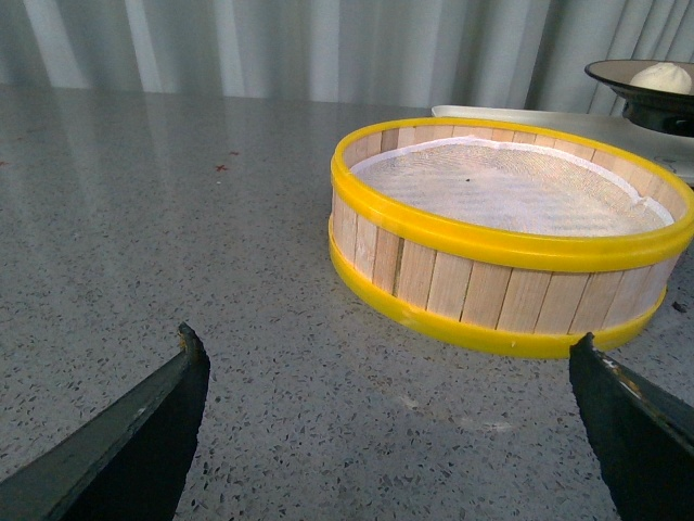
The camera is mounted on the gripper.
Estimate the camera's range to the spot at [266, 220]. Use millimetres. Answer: 332 mm
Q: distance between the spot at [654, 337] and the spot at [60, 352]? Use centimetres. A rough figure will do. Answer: 31 cm
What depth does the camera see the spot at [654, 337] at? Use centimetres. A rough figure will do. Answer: 24 cm
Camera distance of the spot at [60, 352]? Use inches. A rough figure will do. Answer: 8 in
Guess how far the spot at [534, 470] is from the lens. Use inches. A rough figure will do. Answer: 6 in
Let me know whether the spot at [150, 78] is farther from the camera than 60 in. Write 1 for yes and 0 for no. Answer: 0
